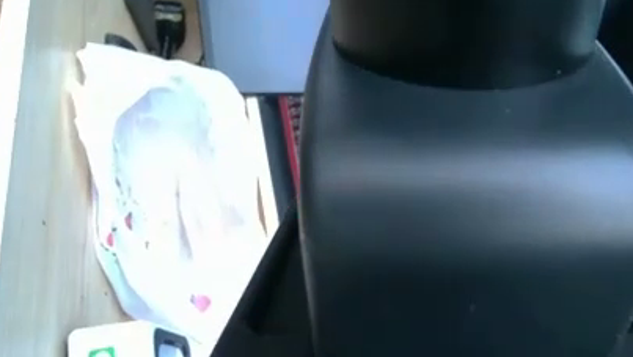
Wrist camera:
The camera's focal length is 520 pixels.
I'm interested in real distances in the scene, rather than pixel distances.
The segment joining the point at <55, 173> and the point at <5, 147> has a length of 7.5 centimetres.
From where the picture was taken, the point at <236, 132> is about 75.8 centimetres away.
The estimated distance from the point at <236, 132> to the point at <85, 115> is 28.1 centimetres.
